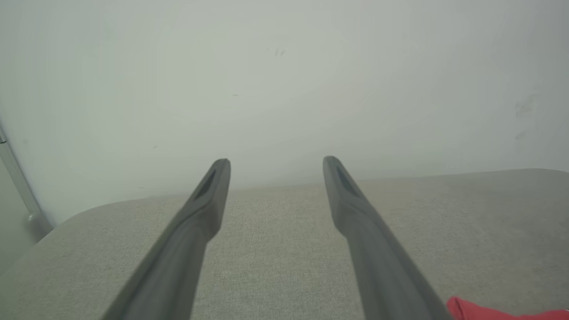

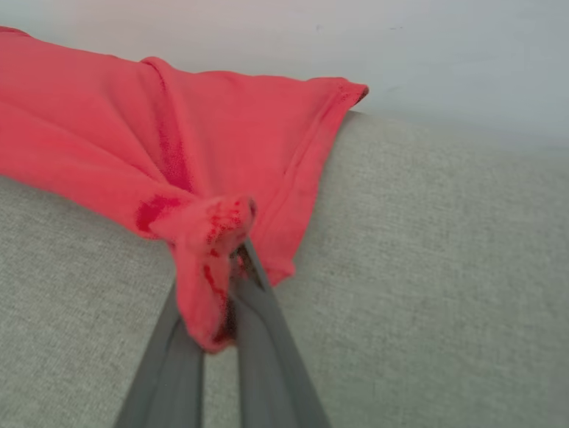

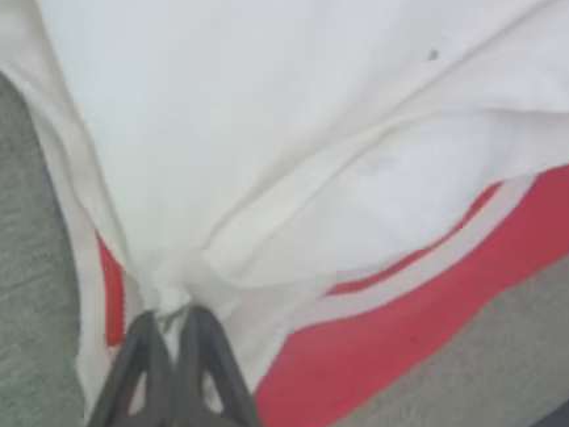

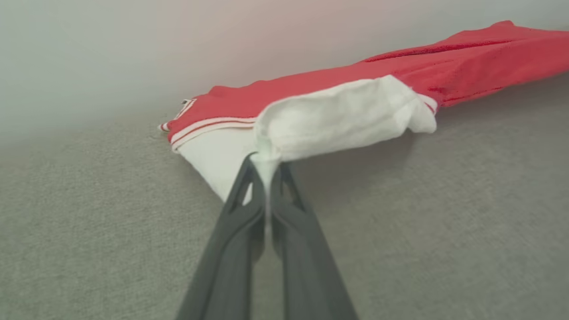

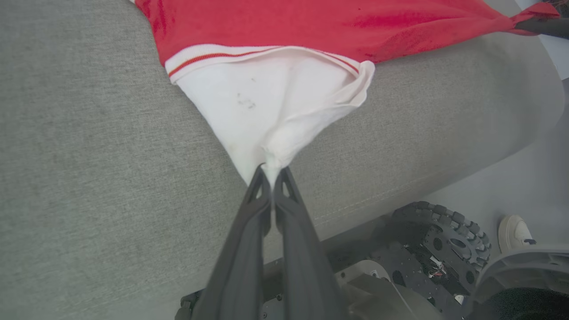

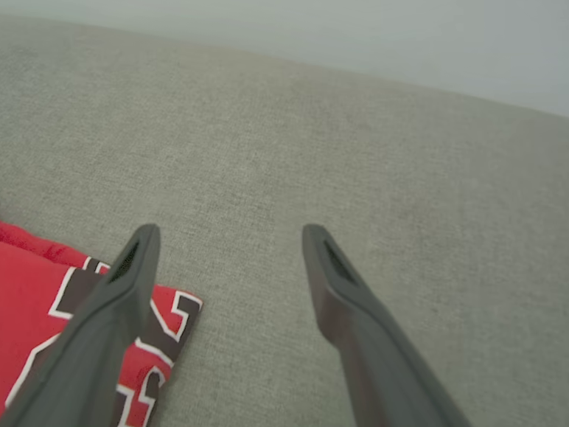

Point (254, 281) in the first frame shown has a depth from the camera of 27.0 cm.
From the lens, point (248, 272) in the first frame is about 28.1 cm away.
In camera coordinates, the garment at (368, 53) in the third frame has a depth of 12.8 cm.
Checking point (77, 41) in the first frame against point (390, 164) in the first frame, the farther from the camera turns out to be point (390, 164) in the first frame.
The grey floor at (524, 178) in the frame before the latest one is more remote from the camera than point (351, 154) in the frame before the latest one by 71.1 cm.
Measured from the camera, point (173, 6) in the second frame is 37.2 cm away.
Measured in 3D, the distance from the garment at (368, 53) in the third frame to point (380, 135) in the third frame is 1.6 cm.
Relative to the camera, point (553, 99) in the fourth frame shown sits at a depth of 26.8 cm.
